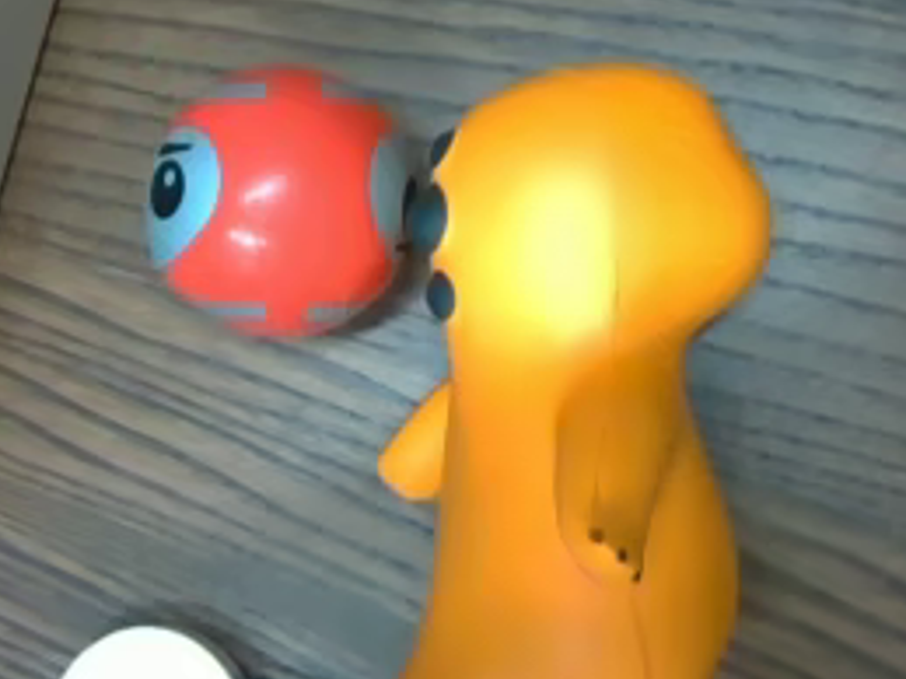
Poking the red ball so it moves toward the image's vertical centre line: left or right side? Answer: left
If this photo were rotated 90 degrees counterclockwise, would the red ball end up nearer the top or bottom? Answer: bottom
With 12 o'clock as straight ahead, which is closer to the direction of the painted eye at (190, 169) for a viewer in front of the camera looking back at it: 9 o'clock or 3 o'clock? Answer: 3 o'clock
